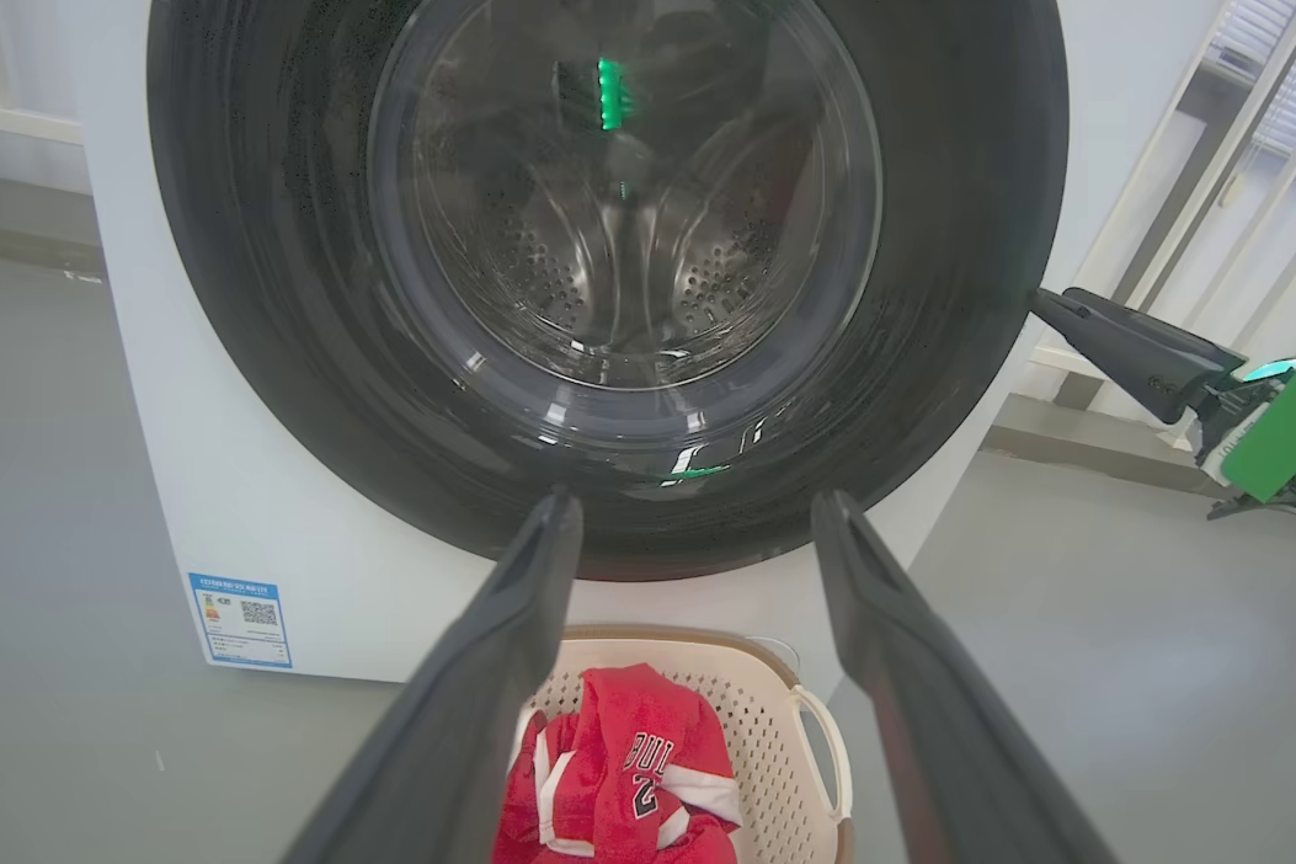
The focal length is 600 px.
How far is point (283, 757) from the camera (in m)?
0.50
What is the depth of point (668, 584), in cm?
52.3
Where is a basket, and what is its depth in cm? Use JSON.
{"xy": [795, 836], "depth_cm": 47.3}
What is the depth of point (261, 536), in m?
0.45
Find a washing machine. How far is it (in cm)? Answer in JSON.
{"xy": [592, 236], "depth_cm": 40.6}
